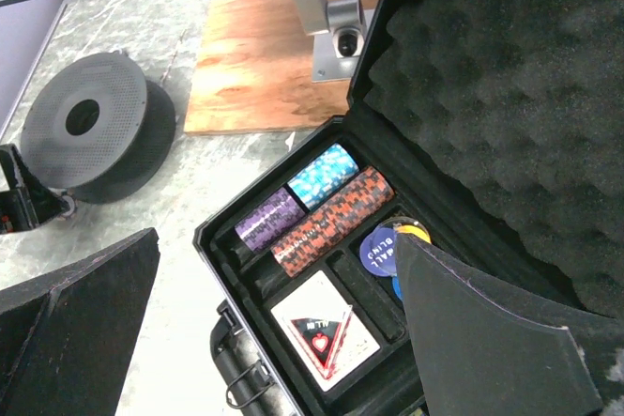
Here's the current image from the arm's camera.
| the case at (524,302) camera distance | 8.2 cm. |
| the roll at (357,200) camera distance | 40.1 cm. |
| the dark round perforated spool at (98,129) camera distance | 51.3 cm. |
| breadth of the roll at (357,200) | 3.9 cm. |
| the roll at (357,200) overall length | 13.3 cm. |
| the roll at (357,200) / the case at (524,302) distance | 32.0 cm. |
